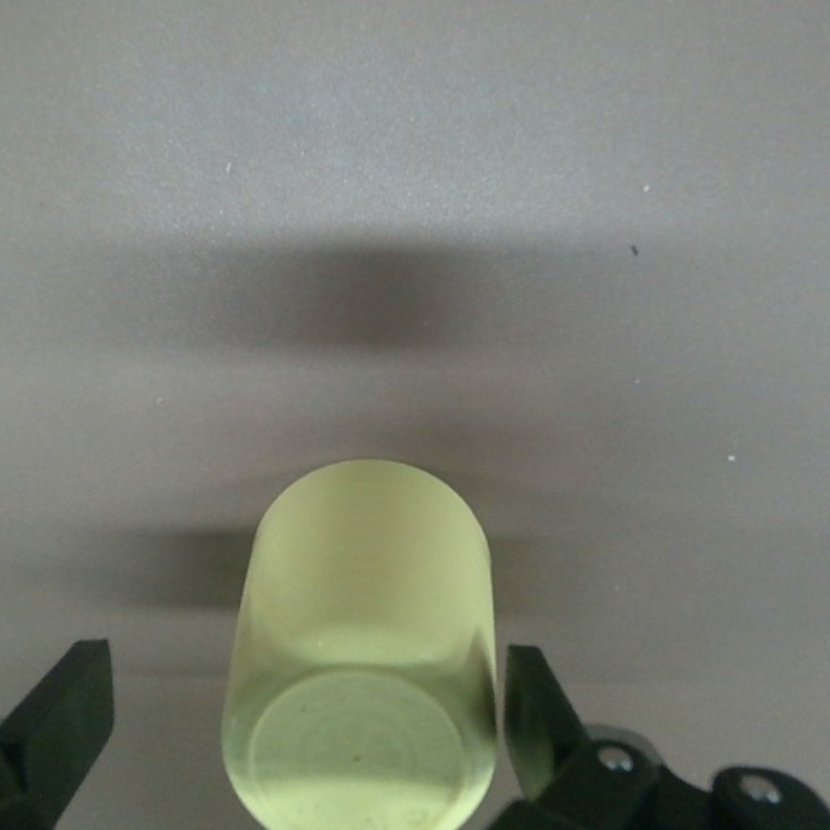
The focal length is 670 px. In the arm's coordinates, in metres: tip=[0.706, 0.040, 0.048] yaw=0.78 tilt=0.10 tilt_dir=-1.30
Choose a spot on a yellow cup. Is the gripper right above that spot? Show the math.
Yellow cup: at (365, 666)
Going straight down, the gripper lands at: (314, 661)
Error right in the picture ≈ 0.014 m
Error up in the picture ≈ 0.020 m
Picture right, in the arm's axes = (cos(yaw), sin(yaw)) = (cos(0.78), sin(0.78)) = (0.711, 0.703)
Picture up, in the arm's axes = (-sin(yaw), cos(yaw)) = (-0.703, 0.711)
Move = error right · picture right + error up · picture up = 0.014 · (0.711, 0.703) + 0.020 · (-0.703, 0.711) = (-0.004, 0.024) m
Target = tip + move = (0.706, 0.040) + (-0.004, 0.024) = (0.702, 0.064) m
Distance to move = √((-0.004)² + 0.024²) = 0.024 m
Lined up (within 0.02 m)? 0.024 ≥ 0.02, so no
